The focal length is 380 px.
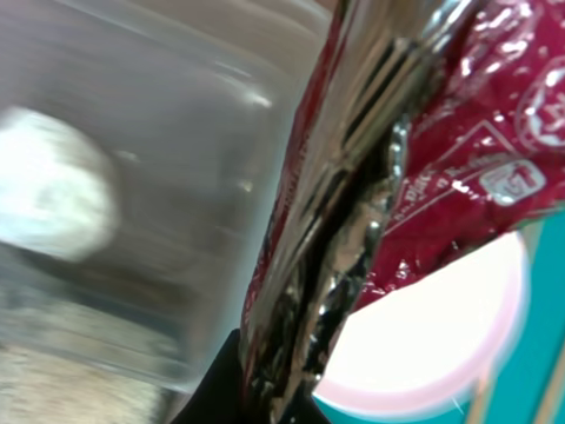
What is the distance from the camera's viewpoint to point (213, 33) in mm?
244

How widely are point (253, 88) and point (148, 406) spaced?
0.235 meters

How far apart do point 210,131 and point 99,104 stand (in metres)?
0.075

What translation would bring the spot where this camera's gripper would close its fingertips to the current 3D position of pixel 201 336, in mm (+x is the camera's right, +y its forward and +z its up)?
(-49, 172, -54)

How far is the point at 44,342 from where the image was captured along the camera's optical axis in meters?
0.253

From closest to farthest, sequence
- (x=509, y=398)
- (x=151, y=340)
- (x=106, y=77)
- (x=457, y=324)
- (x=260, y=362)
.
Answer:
(x=260, y=362)
(x=106, y=77)
(x=151, y=340)
(x=457, y=324)
(x=509, y=398)

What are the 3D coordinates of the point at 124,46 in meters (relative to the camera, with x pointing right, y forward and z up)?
(-0.103, 0.240, 0.108)

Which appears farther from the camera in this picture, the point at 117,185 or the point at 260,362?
the point at 117,185

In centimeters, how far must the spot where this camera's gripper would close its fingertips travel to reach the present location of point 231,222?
17.1

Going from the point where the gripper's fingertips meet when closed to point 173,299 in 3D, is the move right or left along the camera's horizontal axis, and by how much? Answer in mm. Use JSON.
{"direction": "left", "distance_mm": 68}

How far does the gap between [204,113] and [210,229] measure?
0.254 ft

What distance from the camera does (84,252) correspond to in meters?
0.249

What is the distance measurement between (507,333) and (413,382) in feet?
0.266

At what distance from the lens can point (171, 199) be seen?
25.4 centimetres

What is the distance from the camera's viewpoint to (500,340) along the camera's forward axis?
0.966 ft

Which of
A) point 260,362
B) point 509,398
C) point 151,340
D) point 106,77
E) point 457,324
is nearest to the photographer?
point 260,362

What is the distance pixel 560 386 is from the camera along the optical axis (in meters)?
0.312

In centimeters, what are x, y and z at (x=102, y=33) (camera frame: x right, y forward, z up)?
(-11.6, 23.8, 11.5)

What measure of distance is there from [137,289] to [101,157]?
0.093m

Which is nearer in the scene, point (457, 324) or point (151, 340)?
point (151, 340)

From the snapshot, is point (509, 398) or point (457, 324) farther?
point (509, 398)

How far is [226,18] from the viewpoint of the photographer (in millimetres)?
248

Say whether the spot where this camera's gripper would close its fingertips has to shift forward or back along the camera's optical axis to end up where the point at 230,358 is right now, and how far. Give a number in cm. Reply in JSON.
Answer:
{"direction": "back", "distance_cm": 2.0}

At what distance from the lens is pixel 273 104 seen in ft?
0.838

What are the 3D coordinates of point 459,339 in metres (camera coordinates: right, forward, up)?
(0.127, 0.284, -0.092)

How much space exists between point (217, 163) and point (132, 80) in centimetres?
7.7

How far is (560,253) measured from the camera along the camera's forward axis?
30.2cm
